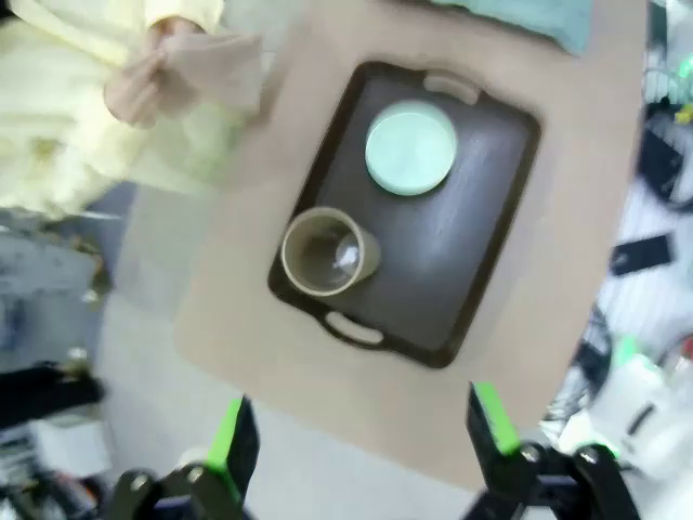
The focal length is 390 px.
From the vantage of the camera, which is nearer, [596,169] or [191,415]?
[596,169]

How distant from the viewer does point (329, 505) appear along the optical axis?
1.415 m

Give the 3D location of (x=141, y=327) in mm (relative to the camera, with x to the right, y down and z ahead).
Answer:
(-979, 287, 1699)

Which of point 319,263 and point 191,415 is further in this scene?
point 191,415

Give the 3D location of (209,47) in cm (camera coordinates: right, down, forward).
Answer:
(-17.2, -27.9, 42.3)

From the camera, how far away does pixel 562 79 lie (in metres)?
0.485

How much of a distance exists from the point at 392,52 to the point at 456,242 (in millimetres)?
311

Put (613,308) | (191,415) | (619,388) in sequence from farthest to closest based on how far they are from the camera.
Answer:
(191,415)
(613,308)
(619,388)

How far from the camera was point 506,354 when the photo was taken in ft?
1.668

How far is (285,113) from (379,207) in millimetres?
220

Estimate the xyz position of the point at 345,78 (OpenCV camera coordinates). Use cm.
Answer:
(0.0, -29.4, 56.5)

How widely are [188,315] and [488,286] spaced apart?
48.1 cm

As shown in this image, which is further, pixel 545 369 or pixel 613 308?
pixel 613 308

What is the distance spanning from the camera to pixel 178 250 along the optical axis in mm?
1649

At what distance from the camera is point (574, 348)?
0.484 m

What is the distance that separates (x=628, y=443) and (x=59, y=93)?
94.5 centimetres

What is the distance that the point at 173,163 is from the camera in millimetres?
592

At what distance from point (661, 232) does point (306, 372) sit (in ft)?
2.242

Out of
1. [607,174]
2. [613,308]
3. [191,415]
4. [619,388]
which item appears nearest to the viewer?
[607,174]

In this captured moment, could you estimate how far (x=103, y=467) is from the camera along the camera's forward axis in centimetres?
158.4

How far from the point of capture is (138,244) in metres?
1.718

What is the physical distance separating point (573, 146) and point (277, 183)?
448mm

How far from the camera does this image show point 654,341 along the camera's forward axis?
565 millimetres
